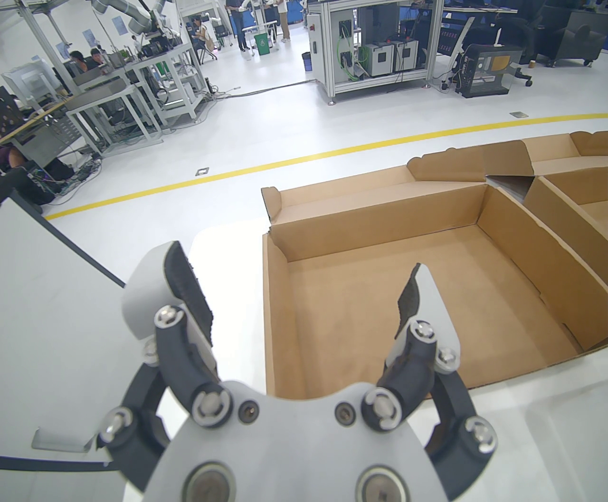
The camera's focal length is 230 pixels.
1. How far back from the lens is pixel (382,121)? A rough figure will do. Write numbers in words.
two hundred twenty-two centimetres
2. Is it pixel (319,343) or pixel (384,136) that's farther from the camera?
pixel (384,136)
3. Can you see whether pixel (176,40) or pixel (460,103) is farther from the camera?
pixel (176,40)
